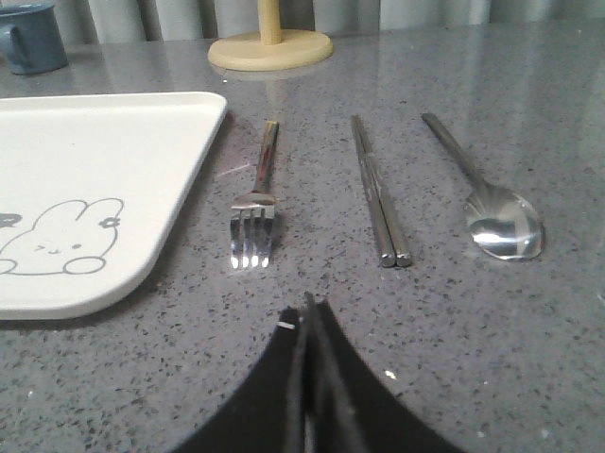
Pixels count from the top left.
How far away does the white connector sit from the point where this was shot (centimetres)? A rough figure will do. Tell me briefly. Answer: No white connector in view, so I can't say.
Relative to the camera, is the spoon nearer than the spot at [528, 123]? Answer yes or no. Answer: Yes.
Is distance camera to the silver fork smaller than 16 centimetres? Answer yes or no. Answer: No.
